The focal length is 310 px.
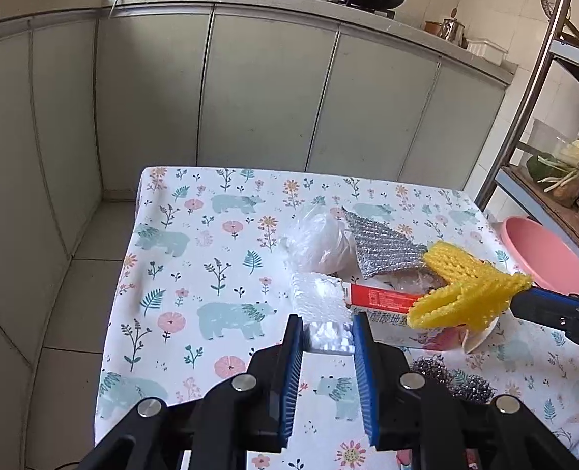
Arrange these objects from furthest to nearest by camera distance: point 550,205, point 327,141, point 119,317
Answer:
point 327,141 > point 550,205 > point 119,317

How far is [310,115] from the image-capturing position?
3.353 feet

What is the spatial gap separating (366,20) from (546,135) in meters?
0.643

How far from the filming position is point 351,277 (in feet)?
0.890

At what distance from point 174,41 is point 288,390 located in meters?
1.014

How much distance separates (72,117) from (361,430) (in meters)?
0.996

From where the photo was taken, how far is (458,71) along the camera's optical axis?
94.9 cm

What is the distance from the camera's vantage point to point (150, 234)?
0.310 m

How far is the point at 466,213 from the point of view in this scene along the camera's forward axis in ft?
1.519

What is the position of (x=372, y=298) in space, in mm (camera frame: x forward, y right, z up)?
(239, 65, -50)

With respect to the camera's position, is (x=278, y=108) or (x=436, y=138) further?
(x=436, y=138)

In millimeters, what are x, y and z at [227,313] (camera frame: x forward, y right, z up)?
(256, -53, -65)

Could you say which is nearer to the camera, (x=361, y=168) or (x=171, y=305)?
(x=171, y=305)

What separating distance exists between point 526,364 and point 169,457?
0.340 meters

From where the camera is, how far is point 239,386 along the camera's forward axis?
0.259ft

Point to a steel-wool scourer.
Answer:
(453, 380)

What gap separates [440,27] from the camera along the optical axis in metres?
1.103

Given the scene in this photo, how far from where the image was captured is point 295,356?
0.099m
